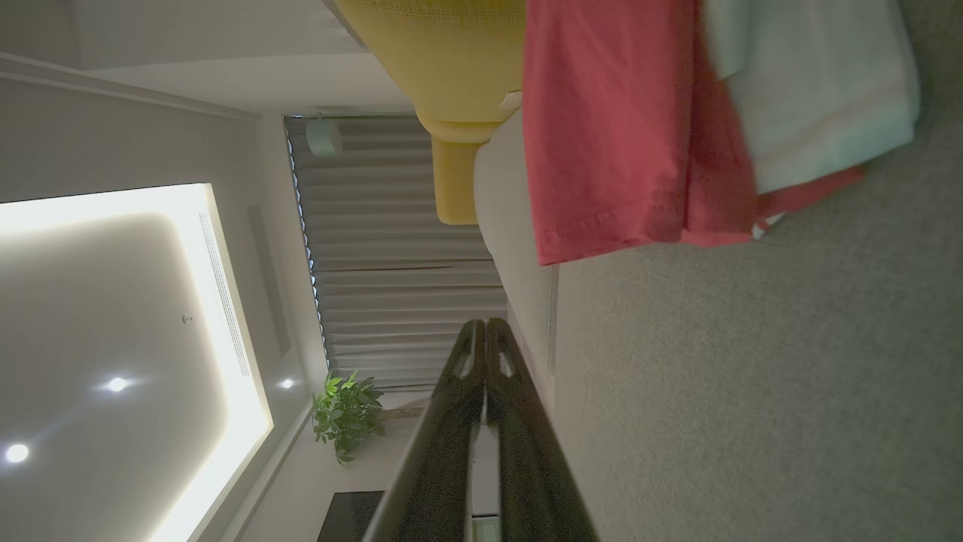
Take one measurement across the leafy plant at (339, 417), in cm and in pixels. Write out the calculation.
Physical size ≈ 60.9 cm
Endpoints: (313, 419), (378, 416)
Size in pixels = √((378 - 313)² + (419 - 416)²) = 65 px
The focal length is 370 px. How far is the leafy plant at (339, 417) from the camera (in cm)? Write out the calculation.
Depth = focal length · physical size / size in pixels = 370 · 60.9 / 65 = 346.7 cm
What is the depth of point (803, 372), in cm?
12.5
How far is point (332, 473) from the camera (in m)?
3.274
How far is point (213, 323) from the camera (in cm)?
280.7
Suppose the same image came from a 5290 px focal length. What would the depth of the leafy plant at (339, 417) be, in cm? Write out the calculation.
Depth = focal length · physical size / size in pixels = 5290 · 60.9 / 65 = 4956.3 cm
